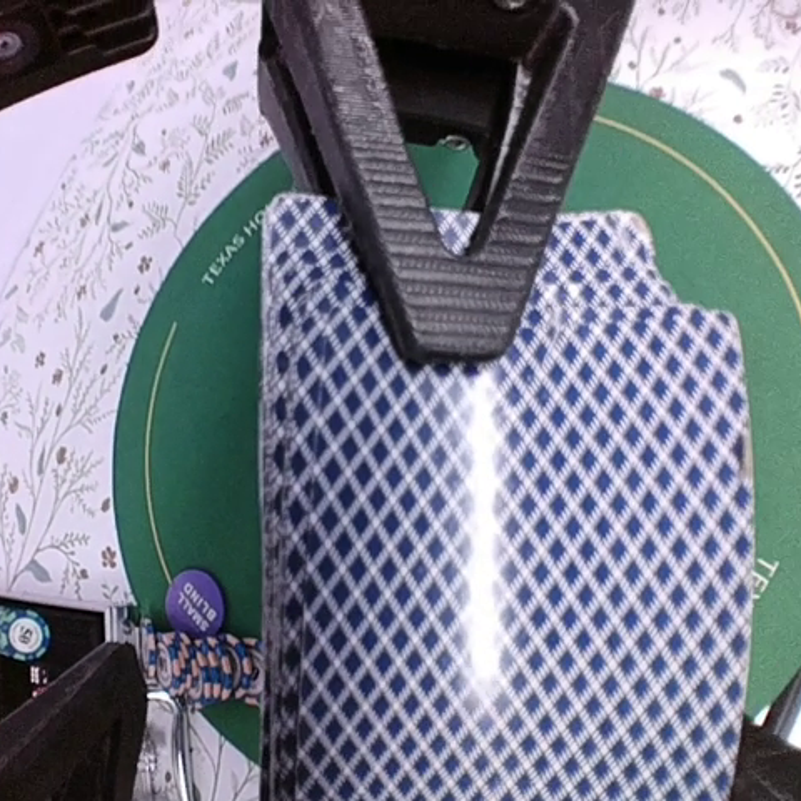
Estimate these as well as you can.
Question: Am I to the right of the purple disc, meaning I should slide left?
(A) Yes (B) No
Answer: A

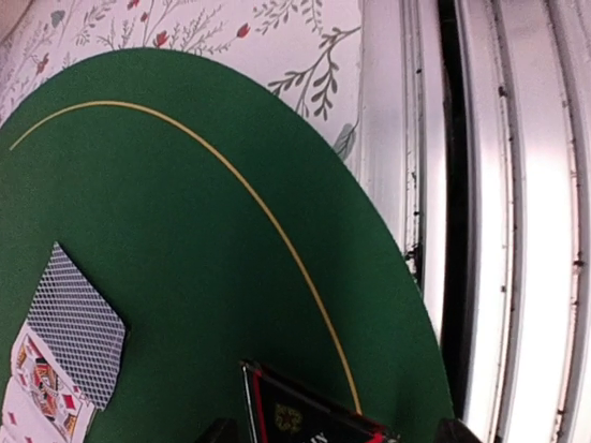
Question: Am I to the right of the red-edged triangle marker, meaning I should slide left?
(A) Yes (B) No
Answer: A

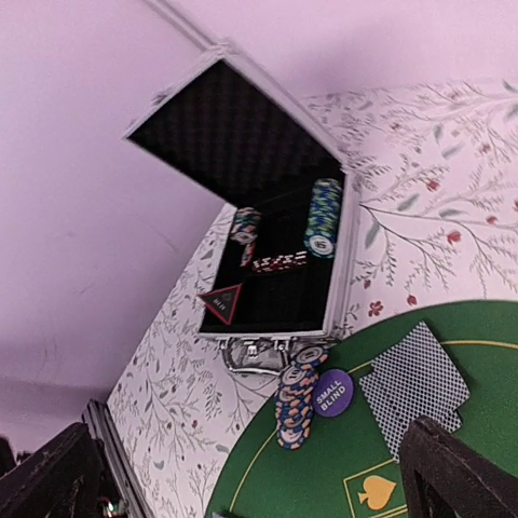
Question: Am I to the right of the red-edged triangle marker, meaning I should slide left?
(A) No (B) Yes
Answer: B

